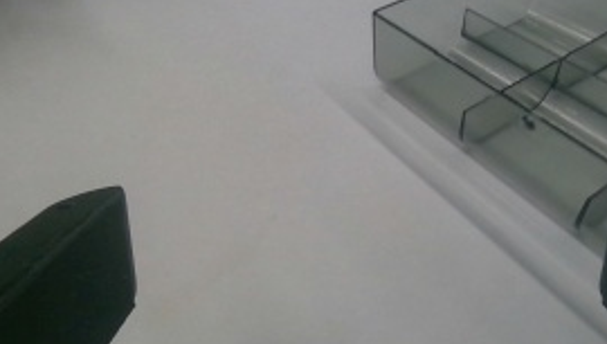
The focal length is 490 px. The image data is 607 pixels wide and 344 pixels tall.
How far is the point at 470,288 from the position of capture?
0.174 metres

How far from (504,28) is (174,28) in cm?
20.2

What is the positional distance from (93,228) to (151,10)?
0.984 ft

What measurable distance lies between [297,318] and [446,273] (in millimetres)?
57

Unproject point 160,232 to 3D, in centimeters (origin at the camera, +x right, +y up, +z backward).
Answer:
(-5.9, -2.5, -20.4)

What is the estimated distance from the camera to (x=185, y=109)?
0.850 feet

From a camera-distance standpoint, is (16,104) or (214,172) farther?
(16,104)

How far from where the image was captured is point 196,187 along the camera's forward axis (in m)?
0.220

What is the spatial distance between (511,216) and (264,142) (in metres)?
0.115

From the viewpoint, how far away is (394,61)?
22.5 cm

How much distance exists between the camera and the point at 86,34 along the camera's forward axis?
1.060 feet

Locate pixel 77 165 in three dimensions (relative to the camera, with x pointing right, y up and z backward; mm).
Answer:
(-109, 3, -237)

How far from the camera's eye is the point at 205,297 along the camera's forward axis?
0.594ft

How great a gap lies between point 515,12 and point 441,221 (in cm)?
15.6

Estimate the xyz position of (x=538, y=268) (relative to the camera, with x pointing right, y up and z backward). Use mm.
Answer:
(86, -36, -177)

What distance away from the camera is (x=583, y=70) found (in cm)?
23.4

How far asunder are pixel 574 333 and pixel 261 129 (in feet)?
0.516

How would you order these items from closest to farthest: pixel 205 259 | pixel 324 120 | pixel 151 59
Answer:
pixel 205 259
pixel 324 120
pixel 151 59

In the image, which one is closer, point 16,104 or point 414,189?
point 414,189

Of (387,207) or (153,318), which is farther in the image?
(387,207)

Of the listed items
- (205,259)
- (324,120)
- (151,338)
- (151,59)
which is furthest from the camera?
(151,59)

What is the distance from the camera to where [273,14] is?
32.1 centimetres

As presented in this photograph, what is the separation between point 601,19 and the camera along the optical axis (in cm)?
25.8
